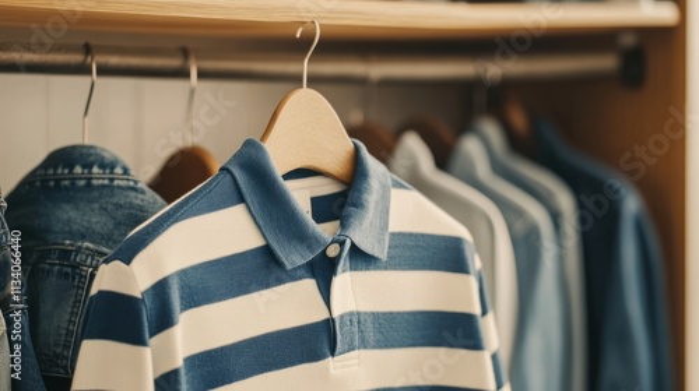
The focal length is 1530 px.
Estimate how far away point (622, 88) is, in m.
2.159
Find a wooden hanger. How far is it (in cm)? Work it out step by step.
Location: (309, 133)
Opposite edges: (297, 32), (323, 173)
Size in the image = sqrt((323 - 297)**2 + (173 - 32)**2) = 143 px
Real size ~ 15.3 cm
Distance from the camera = focal length * real size / size in the image = 1530 * 15.3 / 143 = 163.7 cm
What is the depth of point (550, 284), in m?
1.945
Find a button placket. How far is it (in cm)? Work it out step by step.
Location: (343, 309)
Opposite edges: (343, 239), (347, 367)
Size in the image = sqrt((347 - 343)**2 + (367 - 239)**2) = 128 px
Real size ~ 13.5 cm
Distance from the camera = focal length * real size / size in the image = 1530 * 13.5 / 128 = 161.4 cm
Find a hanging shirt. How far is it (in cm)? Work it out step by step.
Location: (476, 221)
Opposite edges: (408, 131), (509, 366)
Size in the image = sqrt((509 - 408)**2 + (366 - 131)**2) = 256 px
Real size ~ 31.7 cm
Distance from the camera = focal length * real size / size in the image = 1530 * 31.7 / 256 = 189.5 cm
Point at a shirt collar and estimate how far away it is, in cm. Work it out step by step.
Location: (297, 222)
Opposite edges: (224, 168), (387, 222)
Size in the image = sqrt((387 - 224)**2 + (222 - 168)**2) = 172 px
Real size ~ 17.8 cm
Distance from the camera = focal length * real size / size in the image = 1530 * 17.8 / 172 = 158.3 cm
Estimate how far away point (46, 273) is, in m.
1.594
